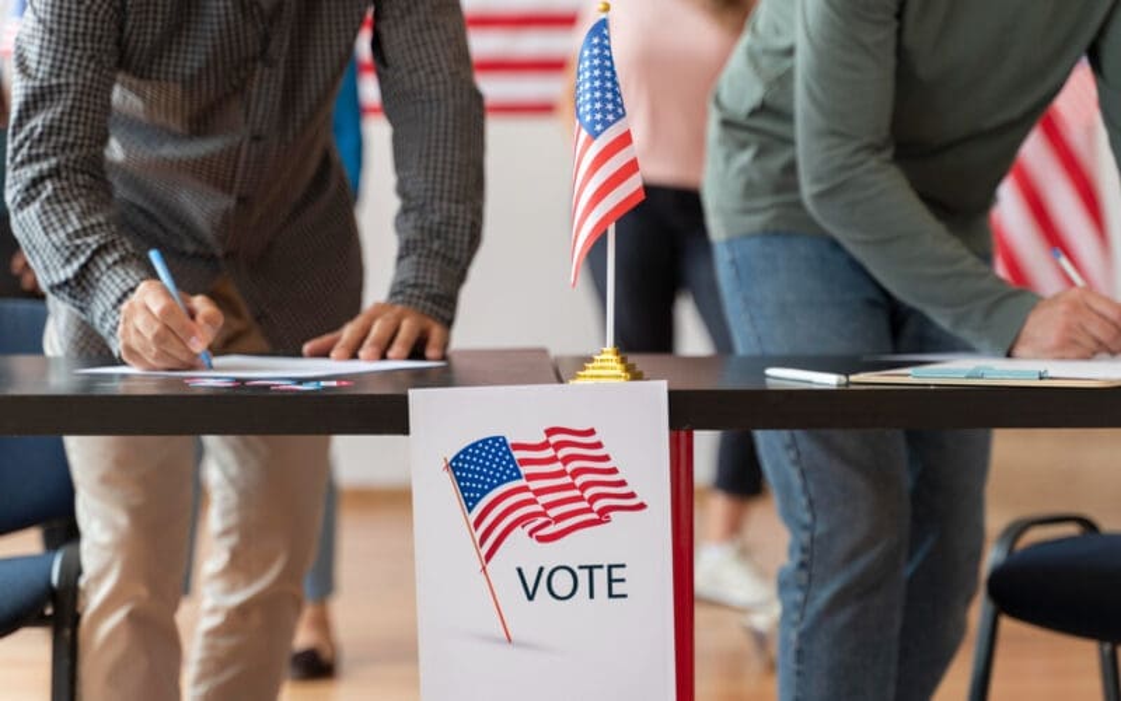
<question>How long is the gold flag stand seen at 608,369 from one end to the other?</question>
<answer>Roughly 0.2 feet</answer>
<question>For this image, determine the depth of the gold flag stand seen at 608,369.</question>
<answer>Roughly 7.0 feet</answer>
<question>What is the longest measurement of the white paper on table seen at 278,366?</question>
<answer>Roughly 1.2 feet</answer>
